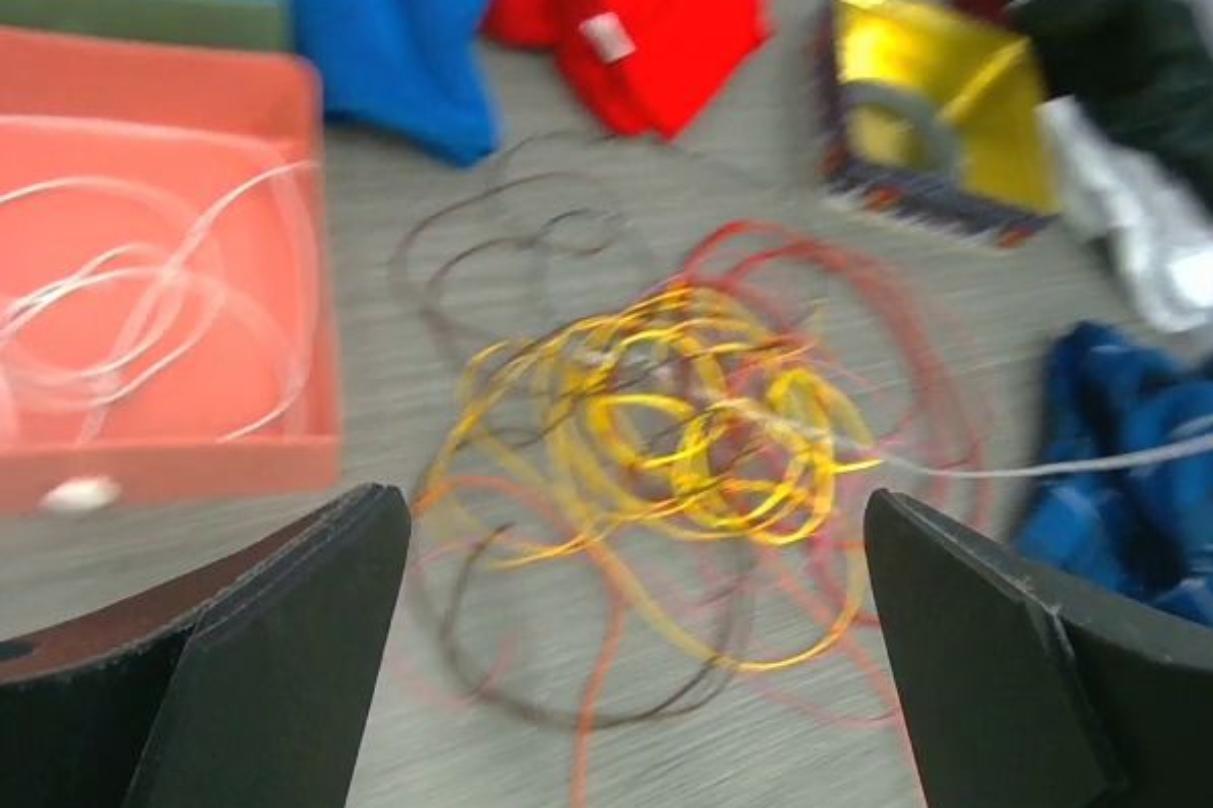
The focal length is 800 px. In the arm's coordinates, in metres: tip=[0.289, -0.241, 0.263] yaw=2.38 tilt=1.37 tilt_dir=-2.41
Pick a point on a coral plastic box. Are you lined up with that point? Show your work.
Coral plastic box: pixel (188, 125)
Where the gripper would land if lowered vertically: (446, 695)
Offset right in the image ≈ -0.159 m
Offset up in the image ≈ 0.258 m
Image right, in the arm's axes = (cos(yaw), sin(yaw)) = (cos(2.38), sin(2.38)) = (-0.724, 0.690)
Image up, in the arm's axes = (-sin(yaw), cos(yaw)) = (-0.690, -0.724)
Move = offset right * image right + offset up * image up = -0.159 * (-0.724, 0.690) + 0.258 * (-0.690, -0.724) = (-0.063, -0.297) m
Goal = tip + move = (0.289, -0.241) + (-0.063, -0.297) = (0.226, -0.538) m
Distance to move = sqrt((-0.063)^2 + (-0.297)^2) = 0.304 m
Lined up (within 0.02 m)? 0.304 >= 0.02, so no
